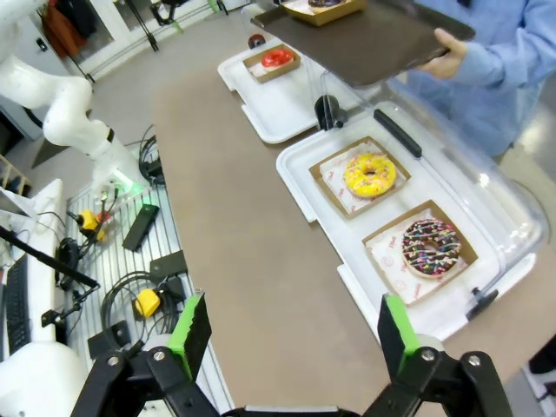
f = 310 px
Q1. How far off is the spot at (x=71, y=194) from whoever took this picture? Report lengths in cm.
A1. Approximately 232.1 centimetres.

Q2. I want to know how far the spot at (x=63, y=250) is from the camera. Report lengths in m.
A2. Estimated at 0.861 metres.

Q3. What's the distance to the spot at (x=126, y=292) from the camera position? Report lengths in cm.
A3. Estimated at 76.4 centimetres.

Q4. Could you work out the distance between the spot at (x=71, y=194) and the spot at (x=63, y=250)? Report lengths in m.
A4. About 1.849 metres, straight-line.

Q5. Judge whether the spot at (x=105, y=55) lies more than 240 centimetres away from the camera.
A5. yes

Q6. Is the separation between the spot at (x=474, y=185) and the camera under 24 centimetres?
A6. no

